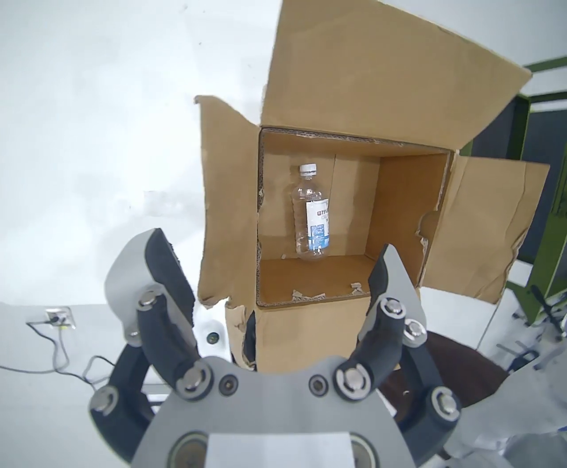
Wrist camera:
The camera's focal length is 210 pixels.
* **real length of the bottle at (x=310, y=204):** 0.18 meters
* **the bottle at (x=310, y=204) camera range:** 0.37 meters
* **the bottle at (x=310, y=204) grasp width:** 0.07 meters
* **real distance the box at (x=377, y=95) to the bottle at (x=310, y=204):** 0.19 meters
